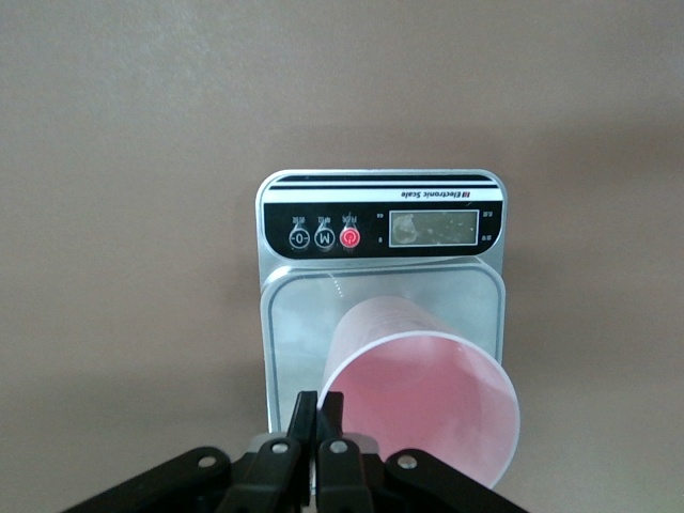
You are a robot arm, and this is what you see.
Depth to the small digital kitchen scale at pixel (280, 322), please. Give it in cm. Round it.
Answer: Around 24 cm.
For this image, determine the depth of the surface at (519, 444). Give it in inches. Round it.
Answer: I'd estimate 12 in.
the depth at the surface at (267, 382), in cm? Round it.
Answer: Depth: 25 cm.
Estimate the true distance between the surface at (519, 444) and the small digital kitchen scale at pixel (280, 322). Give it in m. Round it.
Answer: Looks like 0.21 m.
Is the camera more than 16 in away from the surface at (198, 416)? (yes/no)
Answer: no
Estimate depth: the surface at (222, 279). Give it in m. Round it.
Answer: It's 0.26 m away.
